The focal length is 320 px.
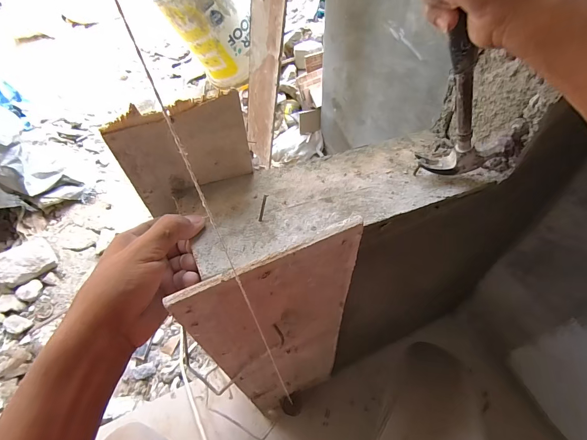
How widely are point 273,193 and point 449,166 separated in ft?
0.642

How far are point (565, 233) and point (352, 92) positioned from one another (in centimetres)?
62.1

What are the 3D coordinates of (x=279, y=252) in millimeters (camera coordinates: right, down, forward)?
(-11, 26, 256)

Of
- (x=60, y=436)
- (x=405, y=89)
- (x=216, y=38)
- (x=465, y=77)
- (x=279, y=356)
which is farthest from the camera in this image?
(x=216, y=38)

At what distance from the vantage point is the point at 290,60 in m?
1.325

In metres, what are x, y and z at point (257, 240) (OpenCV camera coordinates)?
(-0.032, 0.019, 0.288)

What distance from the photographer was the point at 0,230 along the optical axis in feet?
3.681

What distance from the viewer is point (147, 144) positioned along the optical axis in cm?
27.9

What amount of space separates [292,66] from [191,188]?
1.151 metres

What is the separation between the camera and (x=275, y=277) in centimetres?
27.8

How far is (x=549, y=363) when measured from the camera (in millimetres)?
644

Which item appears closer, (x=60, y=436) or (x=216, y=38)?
(x=60, y=436)

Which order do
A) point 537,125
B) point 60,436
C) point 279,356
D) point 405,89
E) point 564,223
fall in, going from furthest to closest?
point 405,89 > point 564,223 > point 279,356 > point 537,125 > point 60,436

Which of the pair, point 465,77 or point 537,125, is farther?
point 537,125

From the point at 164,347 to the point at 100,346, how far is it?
740 mm

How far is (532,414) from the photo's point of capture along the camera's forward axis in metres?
0.700

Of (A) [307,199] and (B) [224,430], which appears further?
(B) [224,430]

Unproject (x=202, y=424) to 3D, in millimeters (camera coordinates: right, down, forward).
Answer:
(-204, 460, 721)

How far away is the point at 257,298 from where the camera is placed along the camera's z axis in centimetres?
29.2

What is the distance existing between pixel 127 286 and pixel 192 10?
110.3 centimetres

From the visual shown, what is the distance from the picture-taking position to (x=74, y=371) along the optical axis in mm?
219

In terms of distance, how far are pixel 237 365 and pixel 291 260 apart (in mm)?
220

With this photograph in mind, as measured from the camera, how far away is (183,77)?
164.5 cm
